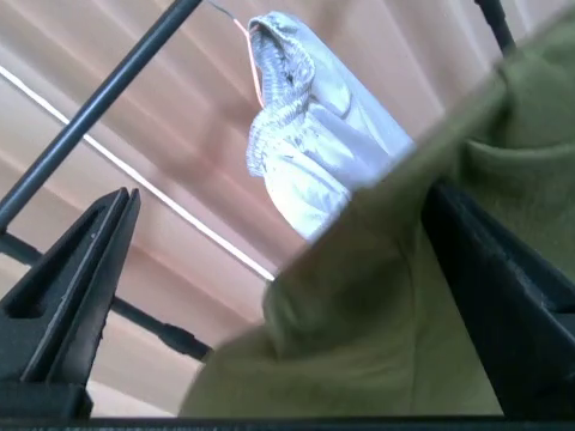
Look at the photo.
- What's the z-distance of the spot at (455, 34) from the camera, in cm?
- Around 88 cm.
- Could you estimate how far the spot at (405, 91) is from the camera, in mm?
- Around 871 mm.
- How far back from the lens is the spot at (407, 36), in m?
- Around 0.82 m.
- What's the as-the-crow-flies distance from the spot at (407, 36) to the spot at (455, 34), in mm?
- Around 136 mm.
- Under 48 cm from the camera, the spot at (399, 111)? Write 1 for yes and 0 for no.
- 0
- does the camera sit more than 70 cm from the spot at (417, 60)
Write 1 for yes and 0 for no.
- 1
